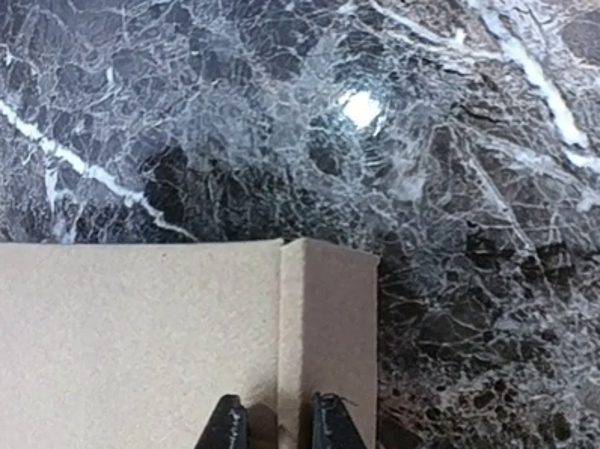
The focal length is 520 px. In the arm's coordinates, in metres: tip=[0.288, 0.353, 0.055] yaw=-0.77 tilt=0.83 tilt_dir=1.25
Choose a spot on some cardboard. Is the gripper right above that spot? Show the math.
Cardboard: at (64, 371)
Where the gripper would land: (281, 416)
Offset right in the image ≈ -0.062 m
Offset up in the image ≈ 0.002 m
Image right, in the arm's axes = (cos(yaw), sin(yaw)) = (cos(-0.77), sin(-0.77)) = (0.718, -0.696)
Image up, in the arm's axes = (-sin(yaw), cos(yaw)) = (0.696, 0.718)
Move = offset right · image right + offset up · image up = -0.062 · (0.718, -0.696) + 0.002 · (0.696, 0.718) = (-0.043, 0.045) m
Goal = tip + move = (0.288, 0.353) + (-0.043, 0.045) = (0.245, 0.398) m
Length of the move = √((-0.043)² + 0.045²) = 0.062 m
Lined up (within 0.02 m)? 0.062 ≥ 0.02, so no
